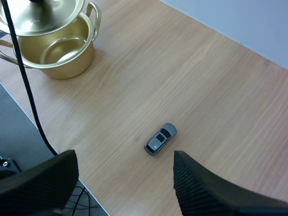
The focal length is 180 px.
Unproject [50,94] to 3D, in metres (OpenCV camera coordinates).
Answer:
(-0.206, -0.034, 0.379)

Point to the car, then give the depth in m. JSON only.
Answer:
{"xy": [160, 139], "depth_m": 0.304}

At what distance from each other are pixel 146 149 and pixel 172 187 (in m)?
0.08

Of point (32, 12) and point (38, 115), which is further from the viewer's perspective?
point (38, 115)

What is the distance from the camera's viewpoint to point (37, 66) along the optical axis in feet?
1.06

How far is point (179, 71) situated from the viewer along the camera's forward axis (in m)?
0.39

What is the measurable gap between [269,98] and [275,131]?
2.72 inches

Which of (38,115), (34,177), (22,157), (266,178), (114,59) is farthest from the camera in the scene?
(22,157)

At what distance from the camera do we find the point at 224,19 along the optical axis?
0.40 meters

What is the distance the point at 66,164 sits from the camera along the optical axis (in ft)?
0.33

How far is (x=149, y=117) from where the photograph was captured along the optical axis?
13.59 inches

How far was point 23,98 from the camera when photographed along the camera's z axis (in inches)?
14.96

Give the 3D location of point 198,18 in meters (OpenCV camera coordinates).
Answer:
(0.137, -0.234, 0.441)

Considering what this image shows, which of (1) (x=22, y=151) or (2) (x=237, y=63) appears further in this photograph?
(1) (x=22, y=151)

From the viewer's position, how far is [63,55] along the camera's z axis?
0.42 meters

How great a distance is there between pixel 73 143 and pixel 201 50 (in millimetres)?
343

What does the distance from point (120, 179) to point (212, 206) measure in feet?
0.85

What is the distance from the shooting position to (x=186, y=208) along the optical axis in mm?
89
